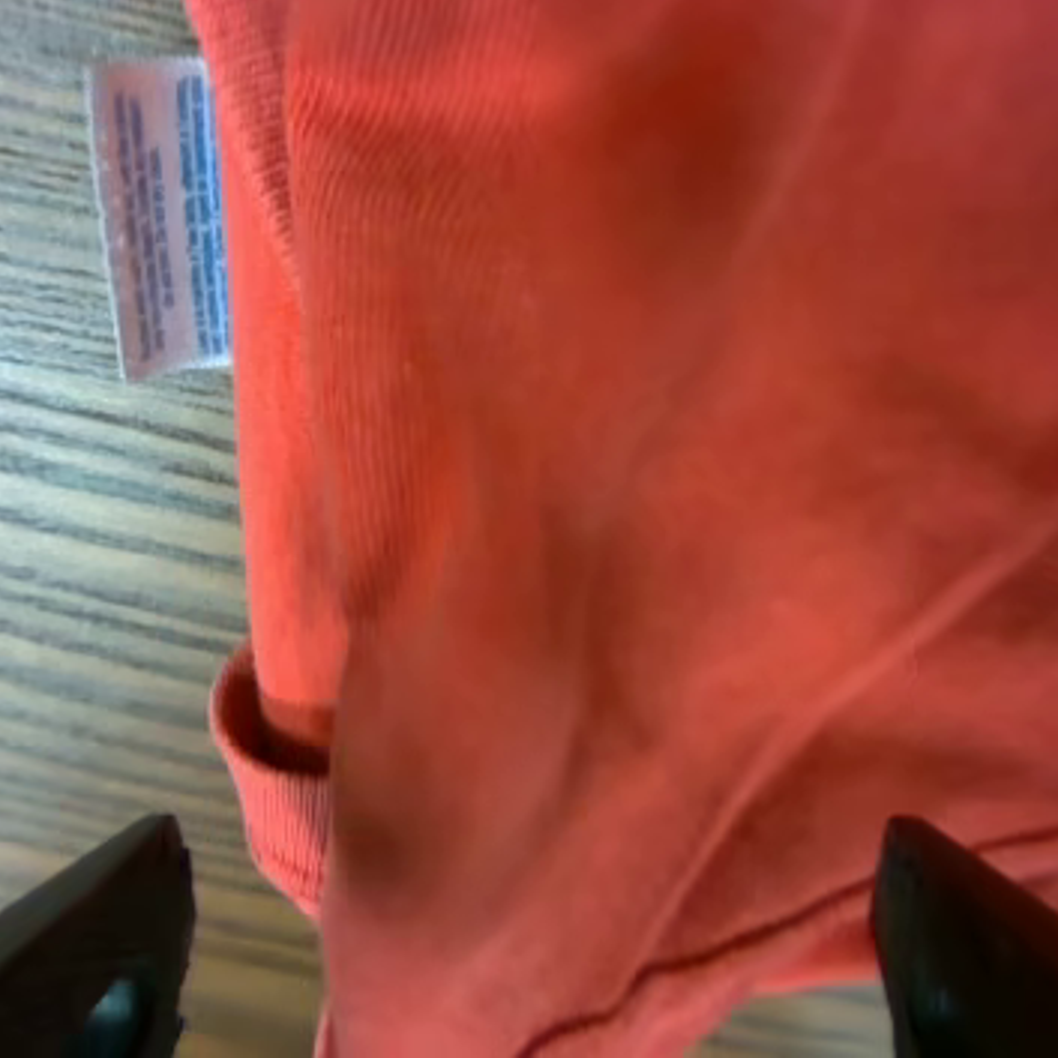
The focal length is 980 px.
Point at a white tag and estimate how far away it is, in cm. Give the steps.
Location: (151, 97)
Opposite edges: (144, 62), (176, 366)
Apparent span = √((176 − 144)² + (366 − 62)²) = 306 px
True span ≈ 3.2 cm
Distance from the camera = focal length × true span ÷ apparent span = 980 × 3.2 ÷ 306 = 10.2 cm
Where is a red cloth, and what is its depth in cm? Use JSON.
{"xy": [870, 385], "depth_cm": 11.6}
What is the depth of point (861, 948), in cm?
16.2
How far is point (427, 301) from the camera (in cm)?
10.3
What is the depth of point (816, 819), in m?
0.147
